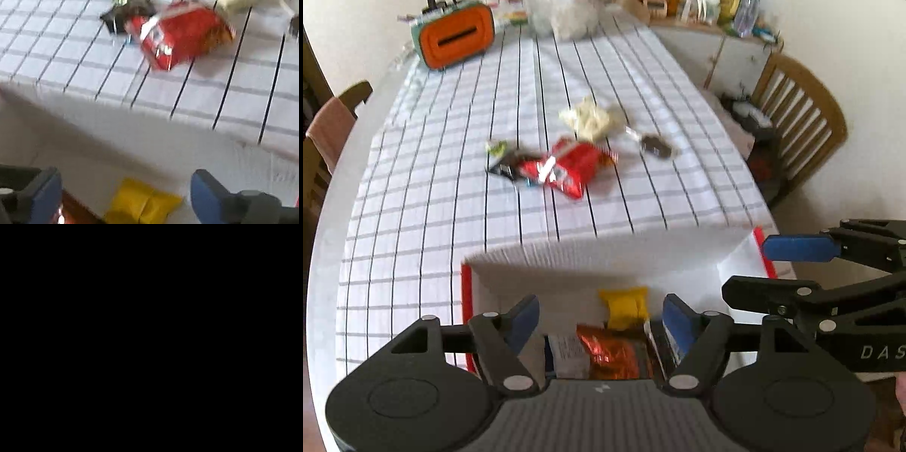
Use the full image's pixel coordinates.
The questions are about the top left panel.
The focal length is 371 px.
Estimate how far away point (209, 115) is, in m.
0.36
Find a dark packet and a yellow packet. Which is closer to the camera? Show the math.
Dark packet: pixel (125, 16), depth ≈ 44.3 cm
Yellow packet: pixel (142, 202), depth ≈ 30.0 cm
Comparison: 30.0 < 44.3
Closer to the camera: yellow packet
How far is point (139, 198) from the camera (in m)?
0.30
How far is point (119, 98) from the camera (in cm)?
40.9
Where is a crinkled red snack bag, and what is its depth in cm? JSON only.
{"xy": [185, 41], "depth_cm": 38.2}
